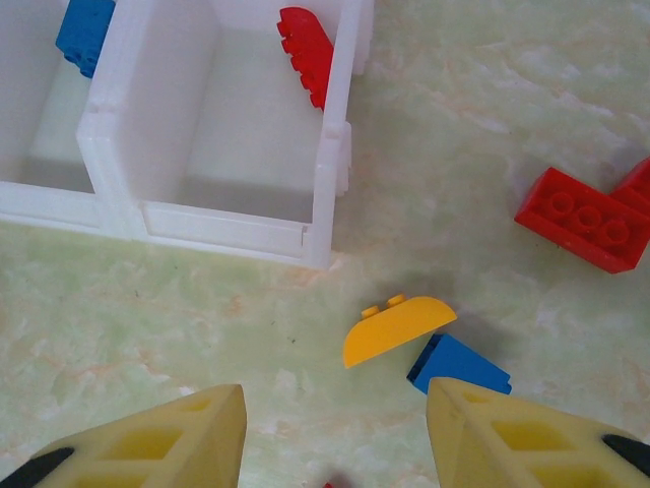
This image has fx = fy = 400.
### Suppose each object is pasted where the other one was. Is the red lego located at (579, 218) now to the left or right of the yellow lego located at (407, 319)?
left

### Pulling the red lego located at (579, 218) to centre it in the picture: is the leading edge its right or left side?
left

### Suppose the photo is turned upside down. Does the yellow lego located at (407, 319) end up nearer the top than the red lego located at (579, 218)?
yes

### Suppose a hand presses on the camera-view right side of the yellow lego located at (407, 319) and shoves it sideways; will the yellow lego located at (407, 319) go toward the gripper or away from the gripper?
toward the gripper

